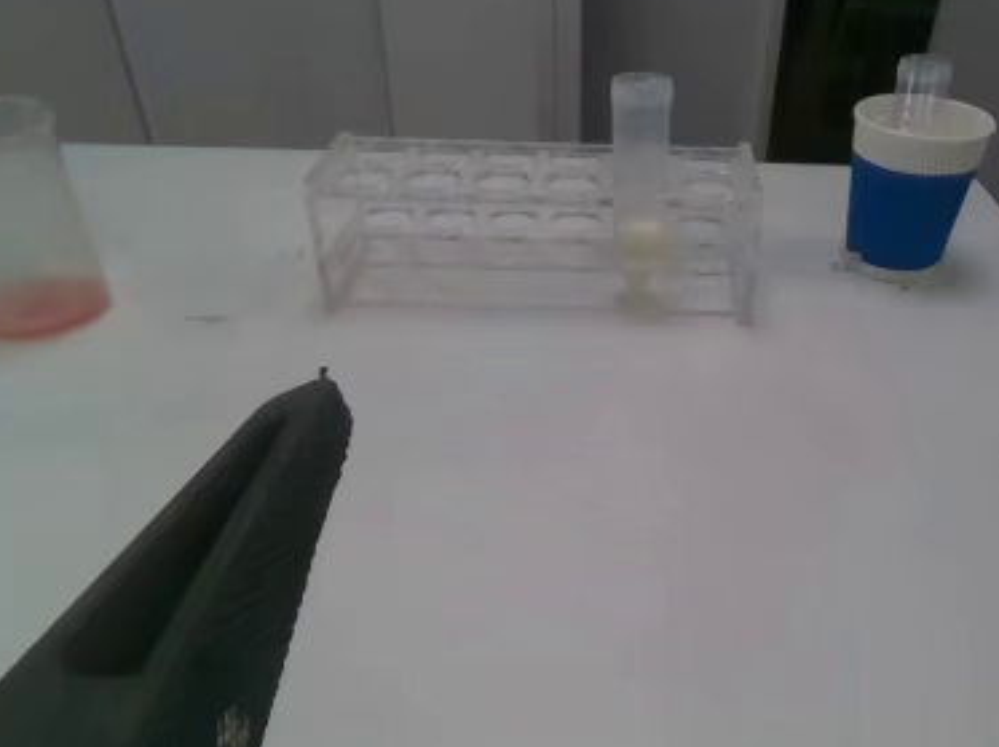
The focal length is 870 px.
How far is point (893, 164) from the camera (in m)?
0.482
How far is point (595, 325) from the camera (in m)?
0.476
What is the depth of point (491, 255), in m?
0.479
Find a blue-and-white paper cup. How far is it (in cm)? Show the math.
Pixel: (914, 167)
Edges: (914, 273), (924, 126)
Apparent span = √((924 - 914)² + (273 - 126)²) = 147 px
Physical span ≈ 8.7 cm
Depth = focal length × physical span / apparent span = 870 × 8.7 / 147 = 51.5 cm
